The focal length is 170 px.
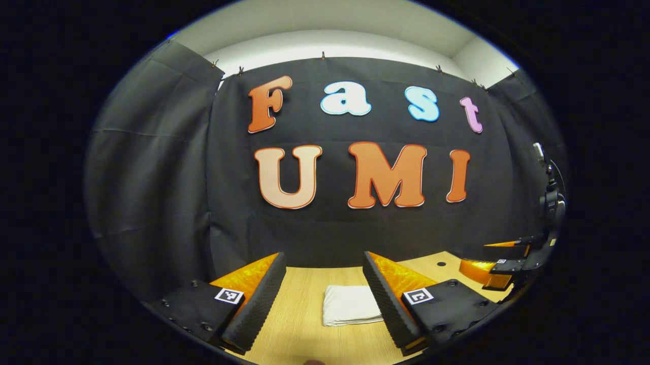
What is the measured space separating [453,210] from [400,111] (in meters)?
0.538

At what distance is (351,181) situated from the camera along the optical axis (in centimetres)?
55.7

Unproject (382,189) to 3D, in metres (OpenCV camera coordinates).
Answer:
(0.203, 0.020, 0.539)

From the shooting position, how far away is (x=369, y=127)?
0.532 m

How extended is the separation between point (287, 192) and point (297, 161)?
0.131 m

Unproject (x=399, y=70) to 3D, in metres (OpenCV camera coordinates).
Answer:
(0.348, -0.597, 0.506)

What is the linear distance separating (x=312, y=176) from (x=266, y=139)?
9.57 inches

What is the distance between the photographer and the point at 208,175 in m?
0.602

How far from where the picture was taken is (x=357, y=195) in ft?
1.777

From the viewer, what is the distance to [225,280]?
81mm

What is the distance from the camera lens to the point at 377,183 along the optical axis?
536 millimetres

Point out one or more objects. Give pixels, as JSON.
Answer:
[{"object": "trousers", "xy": [352, 311]}]

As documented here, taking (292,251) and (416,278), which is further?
(292,251)

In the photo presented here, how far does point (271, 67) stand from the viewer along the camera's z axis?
1.812ft

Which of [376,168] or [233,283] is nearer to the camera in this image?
[233,283]

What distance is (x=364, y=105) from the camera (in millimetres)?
527

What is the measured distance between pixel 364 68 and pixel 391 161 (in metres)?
0.482
